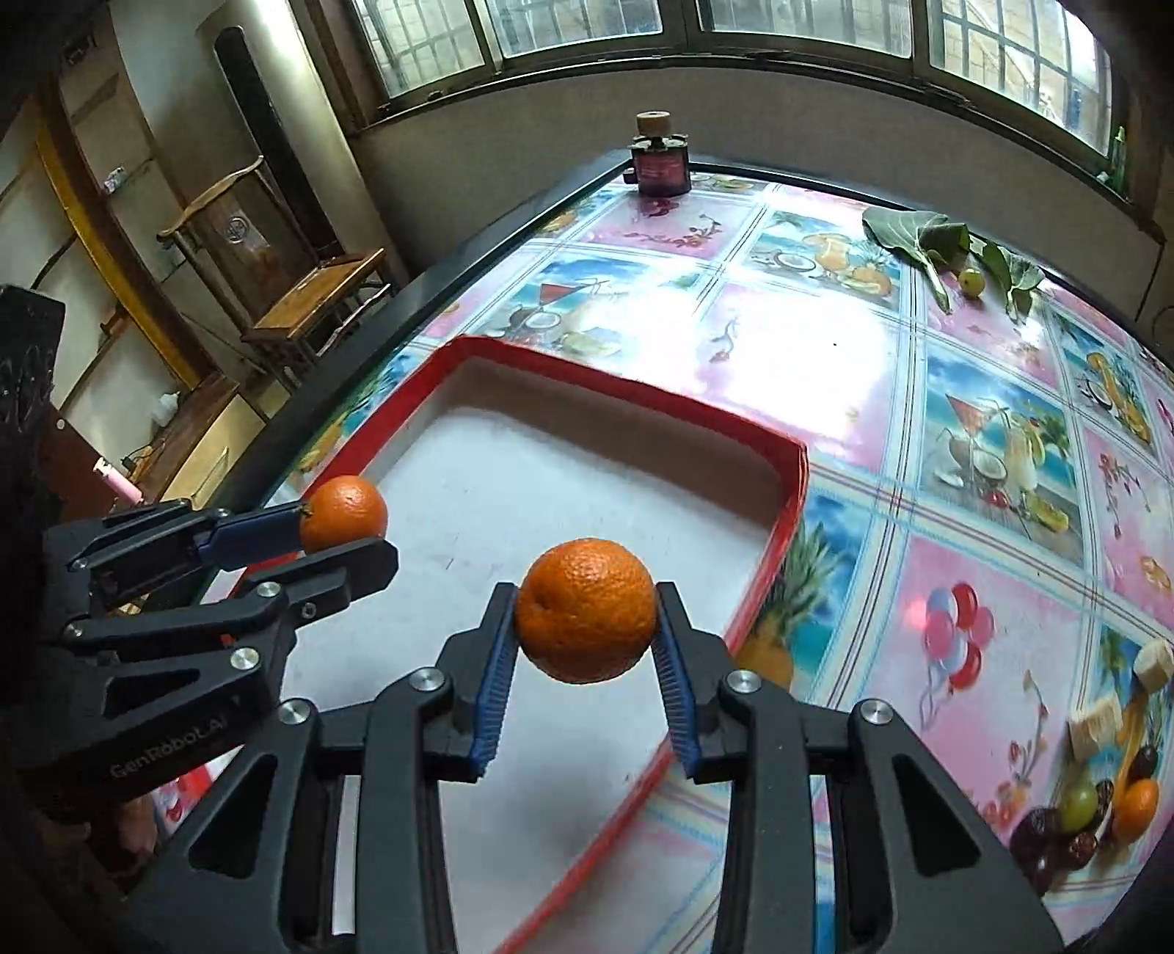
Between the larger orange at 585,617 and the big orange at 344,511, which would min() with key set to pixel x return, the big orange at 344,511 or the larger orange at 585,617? the big orange
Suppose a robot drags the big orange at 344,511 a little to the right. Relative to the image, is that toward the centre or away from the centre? toward the centre
